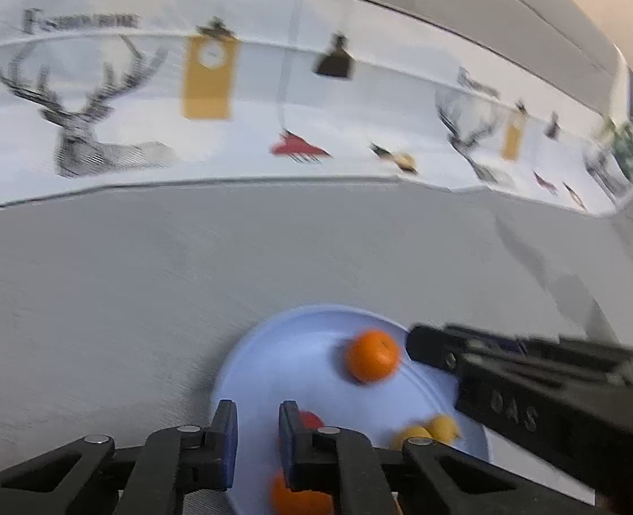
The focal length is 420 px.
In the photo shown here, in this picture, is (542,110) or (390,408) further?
(542,110)

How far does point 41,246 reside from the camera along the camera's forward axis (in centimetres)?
28.2

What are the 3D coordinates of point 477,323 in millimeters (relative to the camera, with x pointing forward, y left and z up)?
(409, -167, -64)

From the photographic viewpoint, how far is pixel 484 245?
51.9 cm

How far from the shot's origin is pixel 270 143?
50.2cm

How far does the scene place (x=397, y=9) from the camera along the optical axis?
0.532 metres

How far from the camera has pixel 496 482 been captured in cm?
7.5

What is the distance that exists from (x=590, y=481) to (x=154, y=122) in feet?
1.624

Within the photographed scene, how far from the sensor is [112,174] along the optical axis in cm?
37.0

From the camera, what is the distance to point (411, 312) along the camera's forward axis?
38.2 cm

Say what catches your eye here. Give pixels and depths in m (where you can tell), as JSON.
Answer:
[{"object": "light-blue plate", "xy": [271, 349], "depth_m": 0.282}, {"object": "red tomato", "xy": [312, 420]}]

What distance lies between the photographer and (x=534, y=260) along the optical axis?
0.531 meters

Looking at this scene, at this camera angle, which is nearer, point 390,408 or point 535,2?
point 390,408

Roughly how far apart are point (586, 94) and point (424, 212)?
31.08 inches

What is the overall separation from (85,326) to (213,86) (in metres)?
0.347

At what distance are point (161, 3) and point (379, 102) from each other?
34.6 centimetres

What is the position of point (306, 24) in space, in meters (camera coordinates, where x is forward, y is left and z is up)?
(0.491, 0.004, 0.306)

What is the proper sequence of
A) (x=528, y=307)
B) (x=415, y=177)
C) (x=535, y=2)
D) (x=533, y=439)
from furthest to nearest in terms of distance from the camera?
(x=535, y=2), (x=415, y=177), (x=528, y=307), (x=533, y=439)
